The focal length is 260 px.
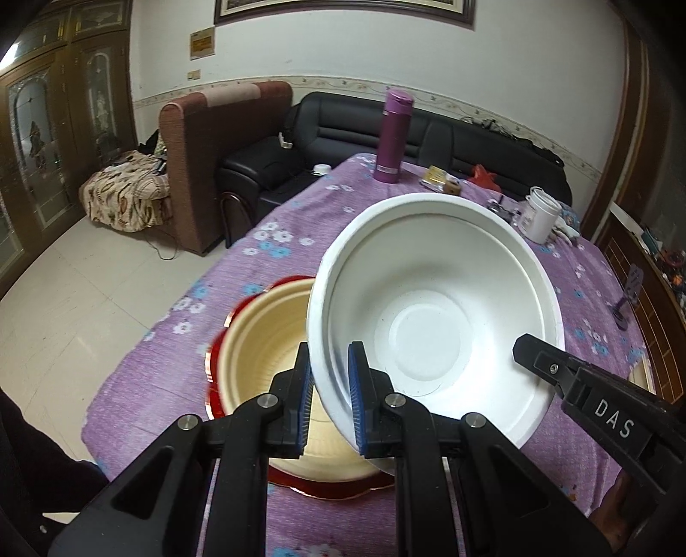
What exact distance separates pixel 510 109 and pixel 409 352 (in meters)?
1.844

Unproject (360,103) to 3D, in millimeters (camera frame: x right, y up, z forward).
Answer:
(186, 1081, 1338)

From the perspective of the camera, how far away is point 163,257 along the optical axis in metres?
1.436

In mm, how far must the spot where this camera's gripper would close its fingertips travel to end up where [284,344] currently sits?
87

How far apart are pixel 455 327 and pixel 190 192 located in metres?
1.350

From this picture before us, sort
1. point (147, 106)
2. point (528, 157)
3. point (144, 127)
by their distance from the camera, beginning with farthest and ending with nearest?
1. point (144, 127)
2. point (147, 106)
3. point (528, 157)

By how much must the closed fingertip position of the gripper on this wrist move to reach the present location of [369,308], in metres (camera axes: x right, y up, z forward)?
(0.023, 0.019, 0.022)

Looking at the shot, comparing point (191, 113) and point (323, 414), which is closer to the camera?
point (323, 414)

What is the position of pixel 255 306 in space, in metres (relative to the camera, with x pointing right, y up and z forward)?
(-0.053, -0.018, 0.183)

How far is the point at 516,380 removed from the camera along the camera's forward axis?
0.406 feet

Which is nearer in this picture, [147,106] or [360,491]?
[360,491]

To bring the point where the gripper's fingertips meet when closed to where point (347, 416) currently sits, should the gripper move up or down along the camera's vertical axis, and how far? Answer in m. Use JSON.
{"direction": "down", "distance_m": 0.021}

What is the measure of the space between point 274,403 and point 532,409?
0.136 m

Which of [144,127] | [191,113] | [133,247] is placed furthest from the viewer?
[144,127]

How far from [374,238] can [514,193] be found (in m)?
1.576

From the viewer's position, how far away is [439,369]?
150mm

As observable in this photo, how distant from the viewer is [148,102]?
1.884 meters

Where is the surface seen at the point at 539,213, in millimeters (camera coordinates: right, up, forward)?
(461, 149, 434)

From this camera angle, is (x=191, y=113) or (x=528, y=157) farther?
(x=528, y=157)

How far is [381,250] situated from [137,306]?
148.7cm

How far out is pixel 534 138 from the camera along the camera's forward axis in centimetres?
114.2

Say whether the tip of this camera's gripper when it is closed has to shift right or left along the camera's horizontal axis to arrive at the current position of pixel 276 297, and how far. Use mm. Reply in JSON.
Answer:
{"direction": "left", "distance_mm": 40}

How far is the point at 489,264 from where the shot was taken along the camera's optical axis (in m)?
0.148

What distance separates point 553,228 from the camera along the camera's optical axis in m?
0.494

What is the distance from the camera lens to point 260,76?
1.515 m

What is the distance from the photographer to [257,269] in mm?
321

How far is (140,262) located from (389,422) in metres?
1.810
